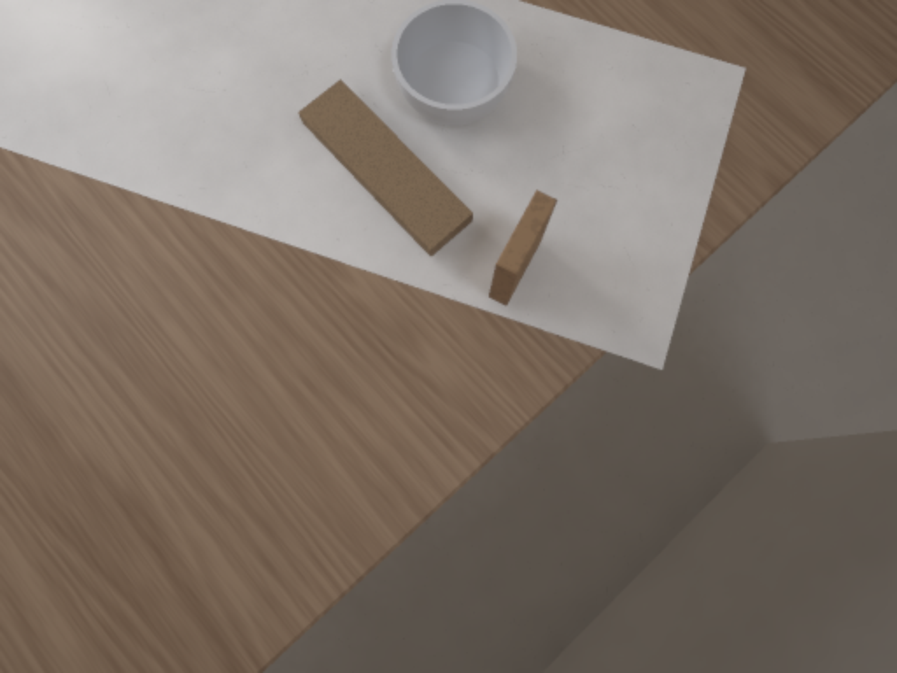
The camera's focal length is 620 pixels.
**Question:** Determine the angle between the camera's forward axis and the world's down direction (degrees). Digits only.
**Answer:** 13

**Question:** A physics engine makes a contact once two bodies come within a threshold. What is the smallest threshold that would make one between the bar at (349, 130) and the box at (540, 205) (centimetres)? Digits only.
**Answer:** 2.9

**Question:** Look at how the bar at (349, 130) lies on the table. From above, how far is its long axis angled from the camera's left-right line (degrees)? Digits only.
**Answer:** 48

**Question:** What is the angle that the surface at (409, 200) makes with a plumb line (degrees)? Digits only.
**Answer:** 90

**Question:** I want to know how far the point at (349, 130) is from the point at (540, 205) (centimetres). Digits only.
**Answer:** 13.2

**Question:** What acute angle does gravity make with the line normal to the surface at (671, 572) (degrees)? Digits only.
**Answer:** 90

